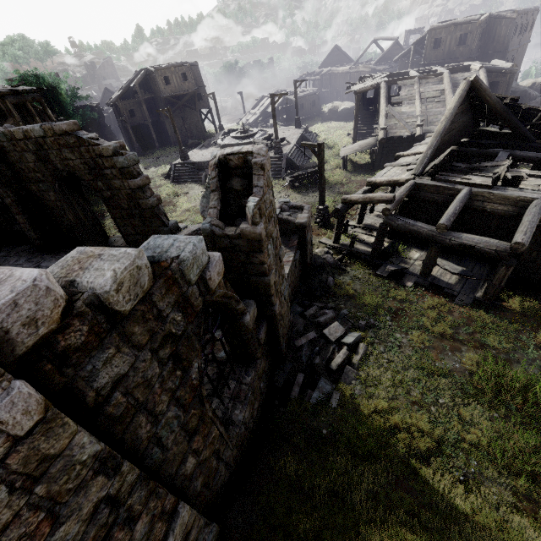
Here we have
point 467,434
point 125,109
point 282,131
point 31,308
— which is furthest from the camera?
point 125,109

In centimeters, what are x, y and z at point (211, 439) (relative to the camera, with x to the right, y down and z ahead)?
(-98, 283, 452)

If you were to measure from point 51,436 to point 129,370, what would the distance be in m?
1.02

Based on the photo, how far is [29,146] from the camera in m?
12.0

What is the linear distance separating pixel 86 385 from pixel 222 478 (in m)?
4.04

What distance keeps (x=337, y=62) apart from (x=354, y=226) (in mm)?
52919

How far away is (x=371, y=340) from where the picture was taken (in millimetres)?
9219

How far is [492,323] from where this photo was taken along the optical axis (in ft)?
31.1

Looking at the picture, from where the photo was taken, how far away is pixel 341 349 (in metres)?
8.70

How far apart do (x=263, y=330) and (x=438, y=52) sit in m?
37.5

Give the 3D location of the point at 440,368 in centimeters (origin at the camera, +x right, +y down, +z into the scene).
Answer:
(500, 287, 794)

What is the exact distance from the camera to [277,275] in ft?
22.6

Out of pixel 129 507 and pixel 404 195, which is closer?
pixel 129 507

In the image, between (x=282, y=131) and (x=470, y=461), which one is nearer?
(x=470, y=461)

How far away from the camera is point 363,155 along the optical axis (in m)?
26.0

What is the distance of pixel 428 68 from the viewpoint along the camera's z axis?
82.4ft

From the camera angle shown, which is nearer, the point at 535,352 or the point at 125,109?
the point at 535,352

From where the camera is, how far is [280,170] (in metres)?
24.3

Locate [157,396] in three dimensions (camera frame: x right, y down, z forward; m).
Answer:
(-1.31, 1.46, 3.15)

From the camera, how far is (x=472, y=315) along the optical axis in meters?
9.69

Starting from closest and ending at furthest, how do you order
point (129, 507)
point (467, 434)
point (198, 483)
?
point (129, 507) < point (198, 483) < point (467, 434)

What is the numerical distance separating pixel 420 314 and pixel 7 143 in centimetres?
1901

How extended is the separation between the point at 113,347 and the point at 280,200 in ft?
31.9
